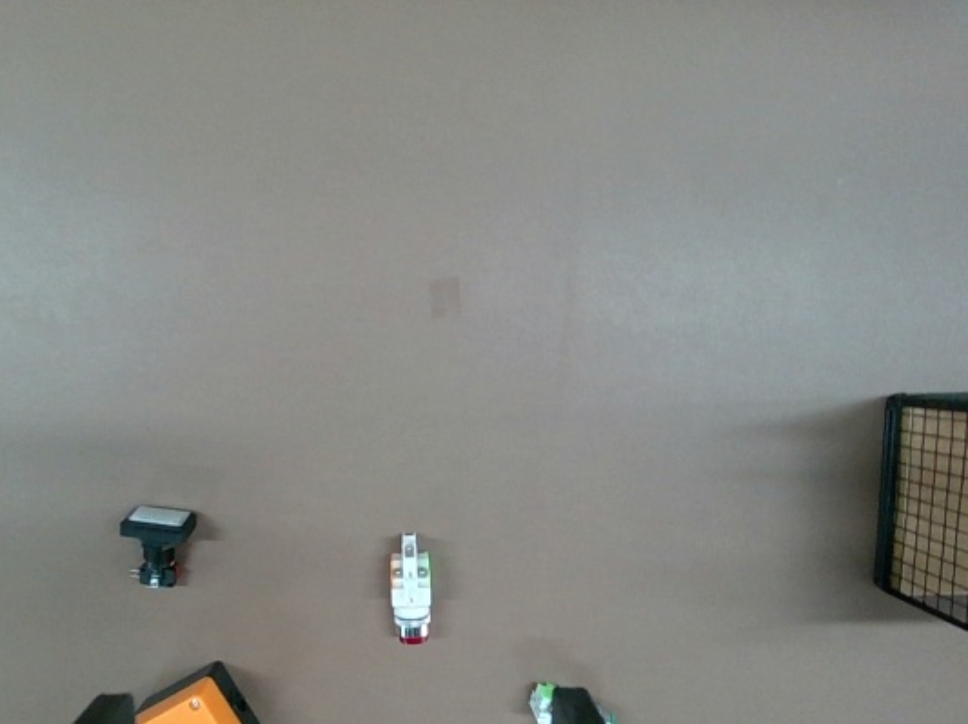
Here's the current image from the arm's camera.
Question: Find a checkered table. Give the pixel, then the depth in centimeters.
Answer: I can't spot any checkered table.

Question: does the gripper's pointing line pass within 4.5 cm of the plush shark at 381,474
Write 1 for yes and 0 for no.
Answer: I can't tell, because I don't see any plush shark.

